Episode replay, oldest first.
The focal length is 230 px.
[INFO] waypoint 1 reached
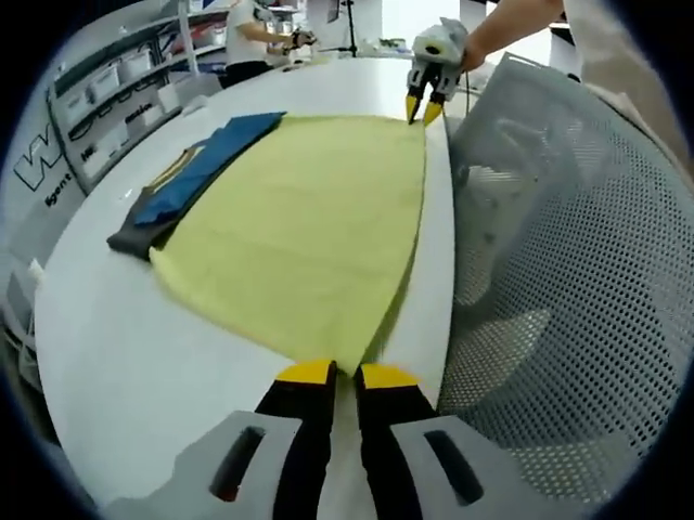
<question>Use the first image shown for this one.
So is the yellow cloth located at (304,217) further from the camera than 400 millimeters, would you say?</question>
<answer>no</answer>
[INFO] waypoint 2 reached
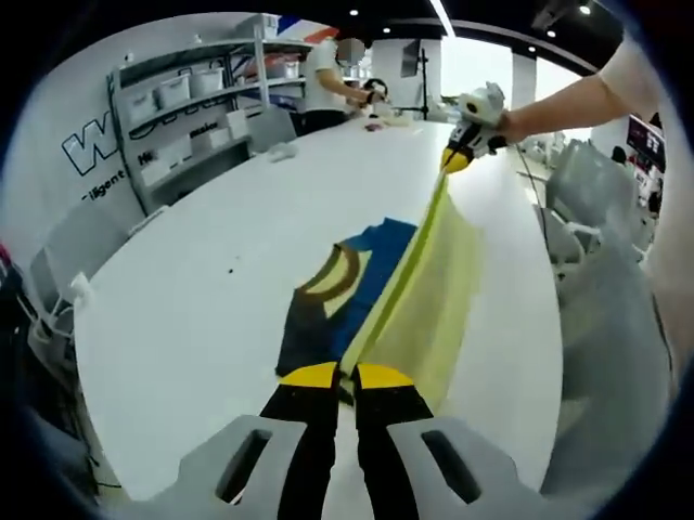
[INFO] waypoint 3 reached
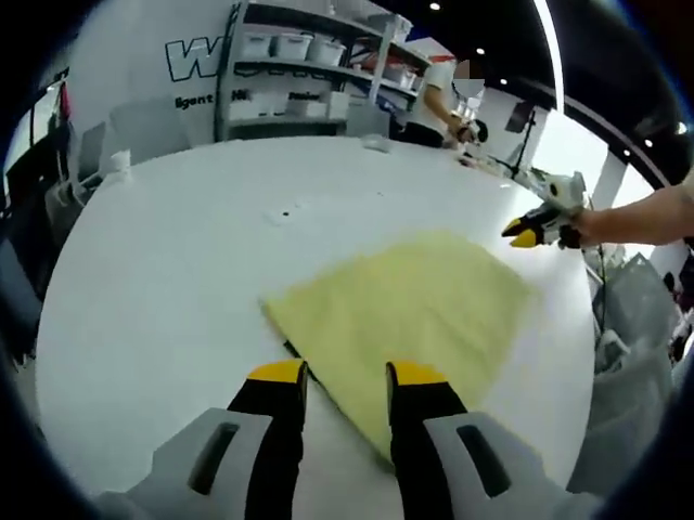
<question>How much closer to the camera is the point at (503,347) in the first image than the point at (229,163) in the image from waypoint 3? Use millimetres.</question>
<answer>405 millimeters</answer>
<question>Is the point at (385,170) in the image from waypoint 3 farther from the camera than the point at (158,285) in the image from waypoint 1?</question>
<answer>yes</answer>
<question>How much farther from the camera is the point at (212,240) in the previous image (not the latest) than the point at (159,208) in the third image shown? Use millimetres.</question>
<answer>163 millimeters</answer>
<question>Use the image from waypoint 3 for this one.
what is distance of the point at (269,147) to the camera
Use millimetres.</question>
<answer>~673 millimeters</answer>
